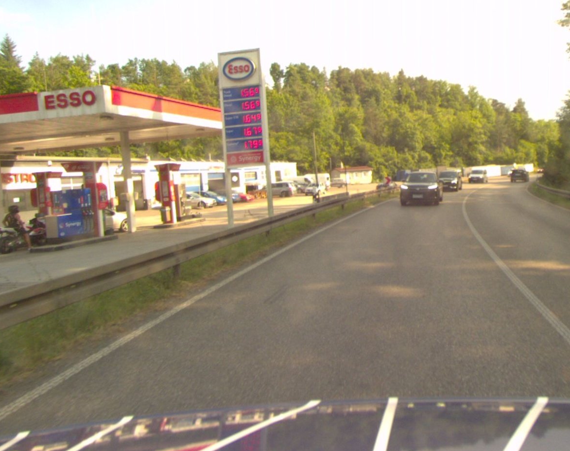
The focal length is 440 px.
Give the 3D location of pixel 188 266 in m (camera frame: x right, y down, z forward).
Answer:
(-1.31, 0.59, 7.40)

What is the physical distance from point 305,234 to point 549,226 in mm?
7256

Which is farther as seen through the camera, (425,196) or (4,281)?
(425,196)

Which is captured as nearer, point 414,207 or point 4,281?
point 4,281

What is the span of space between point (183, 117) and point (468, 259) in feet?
48.9

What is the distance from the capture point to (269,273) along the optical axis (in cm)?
813

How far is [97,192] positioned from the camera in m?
20.0

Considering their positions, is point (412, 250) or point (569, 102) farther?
point (569, 102)

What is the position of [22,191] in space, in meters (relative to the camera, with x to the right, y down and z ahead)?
(-15.19, -2.30, 31.78)

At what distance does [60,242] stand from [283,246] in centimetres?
1113

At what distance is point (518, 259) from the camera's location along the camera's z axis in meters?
7.80

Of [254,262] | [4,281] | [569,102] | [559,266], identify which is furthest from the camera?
[569,102]

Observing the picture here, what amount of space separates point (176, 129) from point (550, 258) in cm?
1883

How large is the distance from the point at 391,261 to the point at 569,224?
7.85 meters

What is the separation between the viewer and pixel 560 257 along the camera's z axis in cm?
775

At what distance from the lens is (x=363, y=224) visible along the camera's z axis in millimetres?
14273

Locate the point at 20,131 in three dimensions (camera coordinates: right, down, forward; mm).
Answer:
(-10105, -3935, 20659)

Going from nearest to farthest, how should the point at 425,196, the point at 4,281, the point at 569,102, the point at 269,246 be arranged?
the point at 269,246, the point at 4,281, the point at 425,196, the point at 569,102

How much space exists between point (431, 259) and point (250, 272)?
133 inches

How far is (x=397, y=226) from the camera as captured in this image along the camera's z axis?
529 inches

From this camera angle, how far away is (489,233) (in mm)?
11114

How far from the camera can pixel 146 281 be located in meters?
6.39

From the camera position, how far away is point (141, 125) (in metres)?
20.5
